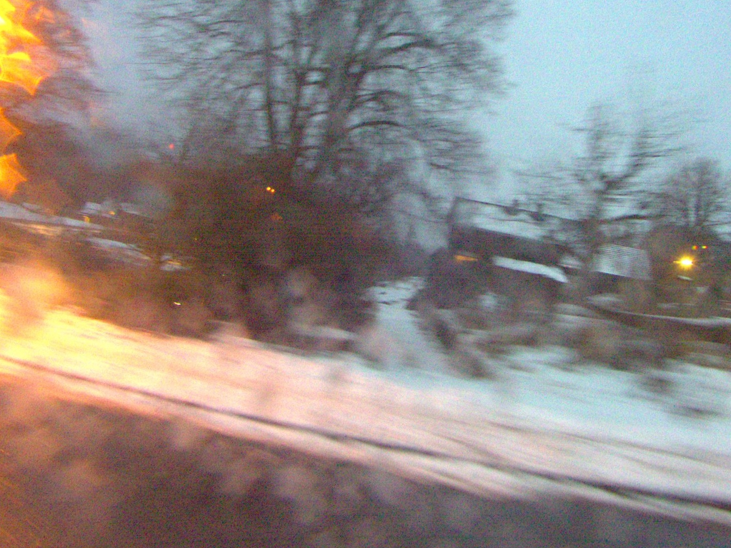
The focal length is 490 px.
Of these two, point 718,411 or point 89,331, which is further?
point 89,331

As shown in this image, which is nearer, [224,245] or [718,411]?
[718,411]

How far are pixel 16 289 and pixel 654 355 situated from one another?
38.2ft

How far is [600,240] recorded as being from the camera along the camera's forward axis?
15.1 m

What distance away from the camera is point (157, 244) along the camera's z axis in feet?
27.8

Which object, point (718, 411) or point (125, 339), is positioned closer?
point (718, 411)

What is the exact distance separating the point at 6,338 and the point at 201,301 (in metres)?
2.46

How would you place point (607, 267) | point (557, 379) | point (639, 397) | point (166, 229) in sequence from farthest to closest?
point (607, 267), point (166, 229), point (557, 379), point (639, 397)

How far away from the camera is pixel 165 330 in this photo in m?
8.30

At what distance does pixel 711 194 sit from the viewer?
8260mm

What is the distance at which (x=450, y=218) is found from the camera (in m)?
18.5

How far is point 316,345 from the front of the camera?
24.0 ft

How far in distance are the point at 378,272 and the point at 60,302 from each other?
5.89 meters

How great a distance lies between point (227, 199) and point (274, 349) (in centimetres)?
237

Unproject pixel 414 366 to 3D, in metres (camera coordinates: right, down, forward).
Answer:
(0.85, 1.52, 8.24)

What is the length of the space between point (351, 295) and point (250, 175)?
8.24 ft

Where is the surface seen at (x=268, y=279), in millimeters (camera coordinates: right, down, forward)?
(-1619, 99, 8421)

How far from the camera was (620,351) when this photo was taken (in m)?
7.37

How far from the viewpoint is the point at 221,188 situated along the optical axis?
25.7 ft

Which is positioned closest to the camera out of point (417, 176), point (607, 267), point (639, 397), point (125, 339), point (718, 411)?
point (718, 411)

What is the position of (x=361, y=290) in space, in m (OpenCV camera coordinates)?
(-0.06, 0.29, 8.73)

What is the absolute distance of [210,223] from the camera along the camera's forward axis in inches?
322

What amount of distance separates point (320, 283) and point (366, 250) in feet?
5.10
